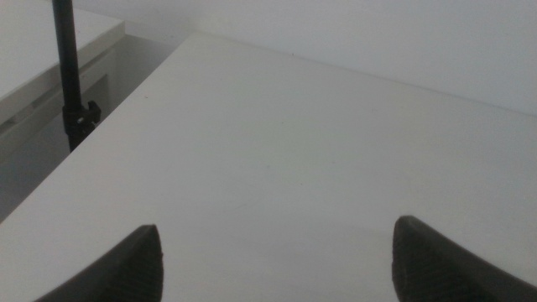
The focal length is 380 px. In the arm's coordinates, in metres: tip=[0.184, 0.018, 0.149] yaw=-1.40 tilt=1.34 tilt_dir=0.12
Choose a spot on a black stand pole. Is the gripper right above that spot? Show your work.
Black stand pole: pixel (69, 75)
Going straight down, the gripper lands: below the image
Offset right in the image ≈ -0.181 m
Offset up in the image ≈ 0.273 m
Image right, in the arm's axes = (cos(yaw), sin(yaw)) = (cos(-1.40), sin(-1.40)) = (0.170, -0.985)
Image up, in the arm's axes = (-sin(yaw), cos(yaw)) = (0.985, 0.170)
Move = offset right × image right + offset up × image up = -0.181 × (0.170, -0.985) + 0.273 × (0.985, 0.170) = (0.238, 0.225) m
Goal = tip + move = (0.184, 0.018) + (0.238, 0.225) = (0.422, 0.243) m
Distance to move = √(0.238² + 0.225²) = 0.328 m
Lined up (within 0.02 m)? 0.328 ≥ 0.02, so no
